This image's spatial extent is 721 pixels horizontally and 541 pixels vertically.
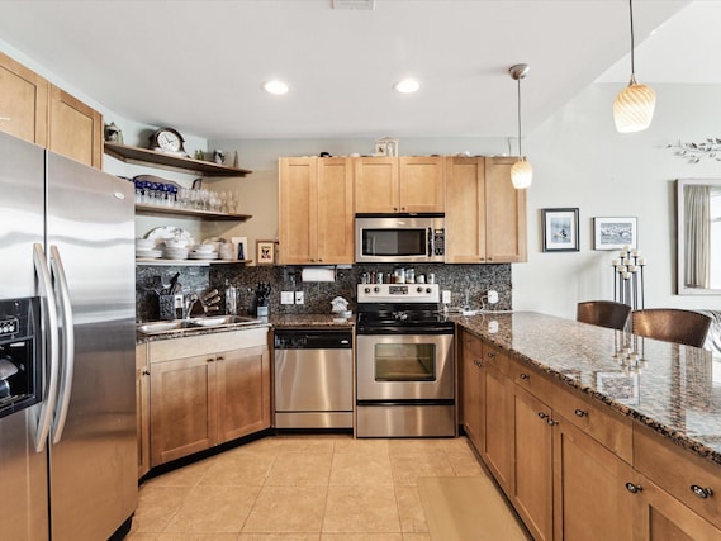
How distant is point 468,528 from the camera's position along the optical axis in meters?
1.80

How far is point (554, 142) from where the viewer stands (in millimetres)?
3434

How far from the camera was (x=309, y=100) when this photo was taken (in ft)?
8.50

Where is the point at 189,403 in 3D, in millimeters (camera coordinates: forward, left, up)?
(2392, 1159, -901)

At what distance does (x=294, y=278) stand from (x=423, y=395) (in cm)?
158

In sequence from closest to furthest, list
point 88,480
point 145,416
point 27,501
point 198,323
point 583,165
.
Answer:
point 27,501
point 88,480
point 145,416
point 198,323
point 583,165

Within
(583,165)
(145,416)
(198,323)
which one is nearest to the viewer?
(145,416)

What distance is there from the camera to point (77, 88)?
7.80 ft

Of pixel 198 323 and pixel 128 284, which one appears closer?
pixel 128 284

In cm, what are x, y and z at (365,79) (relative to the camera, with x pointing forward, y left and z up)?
(228, -3, 123)

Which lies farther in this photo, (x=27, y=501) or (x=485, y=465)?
(x=485, y=465)

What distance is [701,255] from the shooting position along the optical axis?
3.39 metres

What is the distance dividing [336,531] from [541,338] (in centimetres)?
146

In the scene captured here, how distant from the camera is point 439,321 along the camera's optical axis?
2.87 meters

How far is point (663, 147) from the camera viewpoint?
3.43m

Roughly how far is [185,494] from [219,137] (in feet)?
9.43

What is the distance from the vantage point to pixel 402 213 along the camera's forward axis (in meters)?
3.10

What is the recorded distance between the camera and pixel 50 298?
4.02 ft

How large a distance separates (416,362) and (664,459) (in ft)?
6.56

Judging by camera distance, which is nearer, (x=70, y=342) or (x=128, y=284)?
(x=70, y=342)

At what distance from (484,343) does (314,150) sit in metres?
2.35

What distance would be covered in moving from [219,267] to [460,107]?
8.31 ft

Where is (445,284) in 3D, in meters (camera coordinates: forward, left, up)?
(3.39, -0.81, -0.13)
